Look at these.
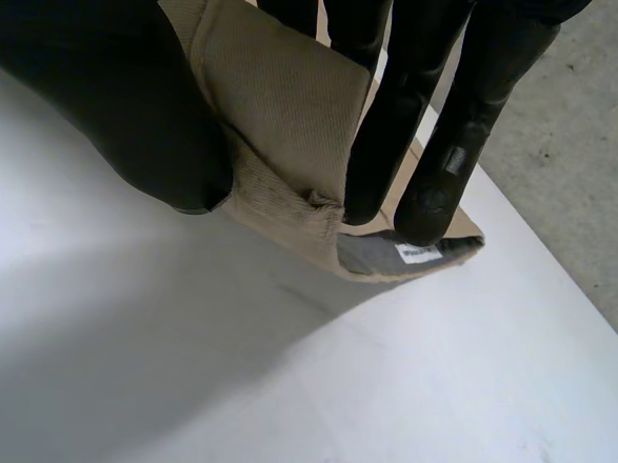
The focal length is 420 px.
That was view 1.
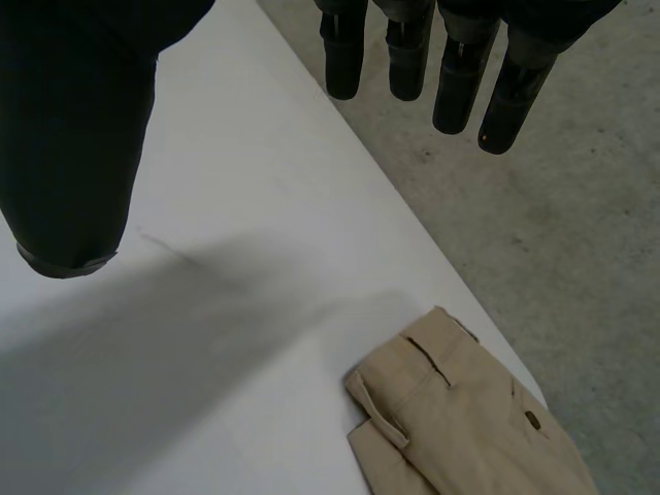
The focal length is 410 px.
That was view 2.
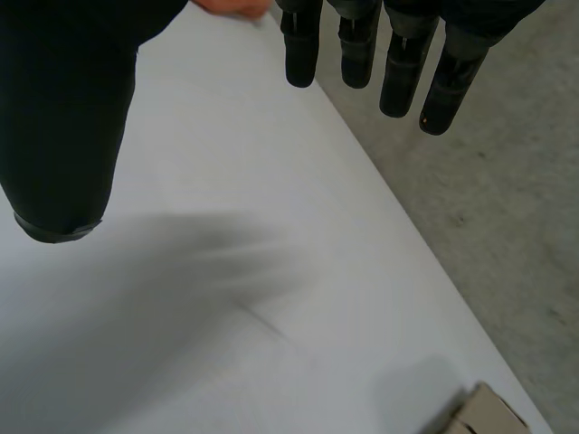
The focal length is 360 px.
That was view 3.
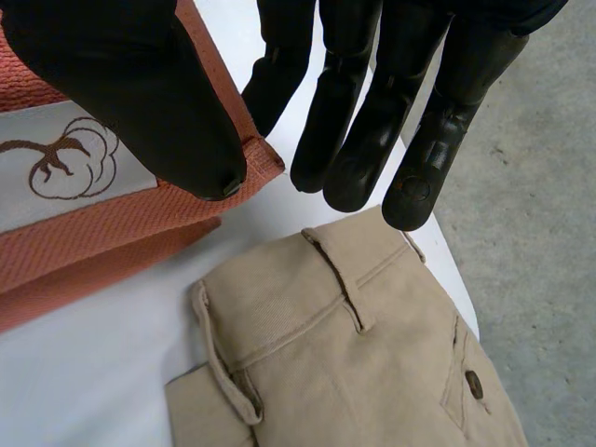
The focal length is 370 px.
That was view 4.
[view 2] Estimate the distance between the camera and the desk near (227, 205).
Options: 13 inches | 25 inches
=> 13 inches
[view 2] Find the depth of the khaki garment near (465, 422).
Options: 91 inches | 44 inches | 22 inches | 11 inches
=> 11 inches
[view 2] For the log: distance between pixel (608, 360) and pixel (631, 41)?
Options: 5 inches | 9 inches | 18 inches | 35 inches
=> 18 inches
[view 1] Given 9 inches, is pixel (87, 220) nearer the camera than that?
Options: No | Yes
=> Yes
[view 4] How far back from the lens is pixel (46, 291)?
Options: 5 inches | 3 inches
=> 5 inches
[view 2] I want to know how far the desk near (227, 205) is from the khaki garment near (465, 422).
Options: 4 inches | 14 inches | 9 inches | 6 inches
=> 9 inches
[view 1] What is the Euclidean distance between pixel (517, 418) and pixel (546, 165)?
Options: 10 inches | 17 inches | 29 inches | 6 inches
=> 17 inches
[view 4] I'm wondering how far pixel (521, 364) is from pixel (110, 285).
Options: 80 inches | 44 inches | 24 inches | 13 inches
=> 24 inches
